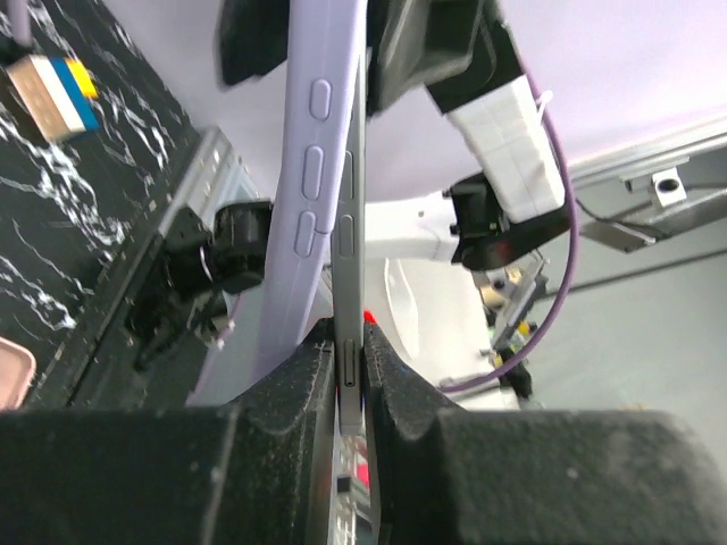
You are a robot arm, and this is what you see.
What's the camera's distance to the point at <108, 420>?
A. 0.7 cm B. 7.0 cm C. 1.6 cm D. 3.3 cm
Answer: D
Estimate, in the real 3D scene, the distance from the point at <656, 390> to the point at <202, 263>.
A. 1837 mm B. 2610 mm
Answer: B
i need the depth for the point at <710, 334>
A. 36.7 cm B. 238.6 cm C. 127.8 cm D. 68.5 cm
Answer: B
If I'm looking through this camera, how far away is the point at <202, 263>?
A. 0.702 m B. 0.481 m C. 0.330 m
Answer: B
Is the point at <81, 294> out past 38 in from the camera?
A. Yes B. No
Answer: B
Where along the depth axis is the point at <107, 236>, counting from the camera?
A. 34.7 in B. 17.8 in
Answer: B
